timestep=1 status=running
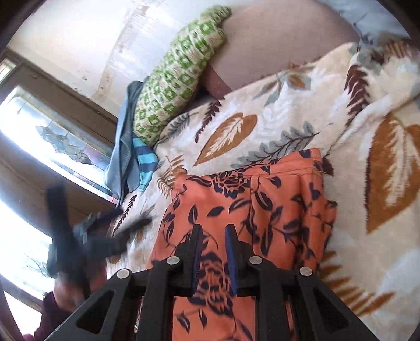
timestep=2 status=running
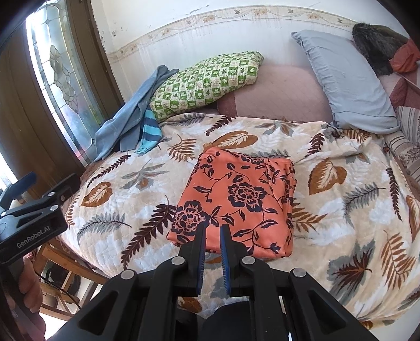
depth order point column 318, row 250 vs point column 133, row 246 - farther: point column 133, row 246
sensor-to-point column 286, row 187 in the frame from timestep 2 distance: 13.0 inches
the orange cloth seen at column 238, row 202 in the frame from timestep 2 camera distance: 12.2 inches
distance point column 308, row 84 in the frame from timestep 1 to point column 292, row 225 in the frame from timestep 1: 10.9 inches
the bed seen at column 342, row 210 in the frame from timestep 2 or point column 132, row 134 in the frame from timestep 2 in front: the bed seen at column 342, row 210 in the frame from timestep 2
